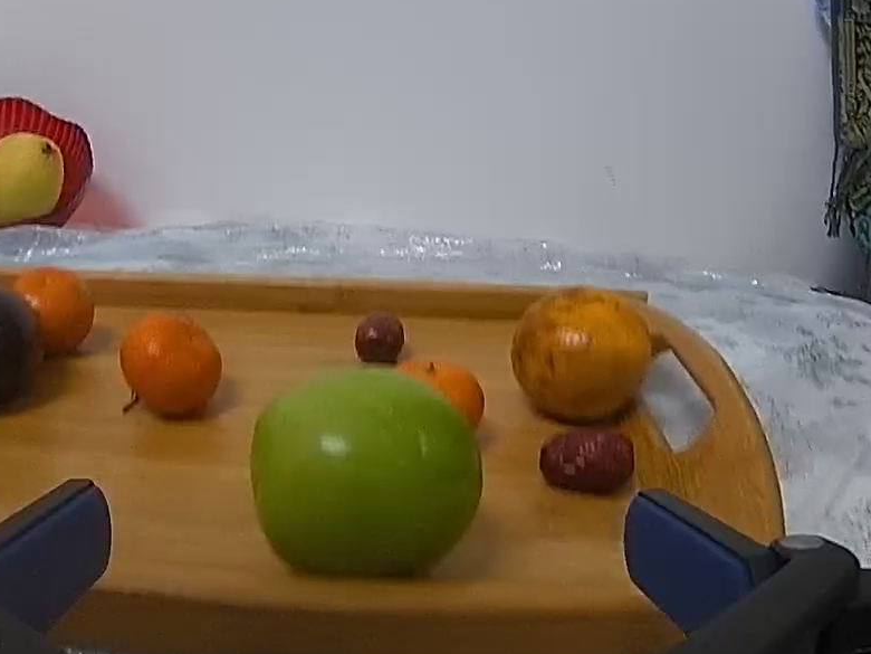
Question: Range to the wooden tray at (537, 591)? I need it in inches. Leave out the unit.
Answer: 7.2

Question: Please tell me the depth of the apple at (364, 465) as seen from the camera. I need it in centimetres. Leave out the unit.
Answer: 18.5

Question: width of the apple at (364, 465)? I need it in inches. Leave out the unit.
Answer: 2.2

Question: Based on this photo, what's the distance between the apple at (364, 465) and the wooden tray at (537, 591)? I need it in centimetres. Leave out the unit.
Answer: 5.0

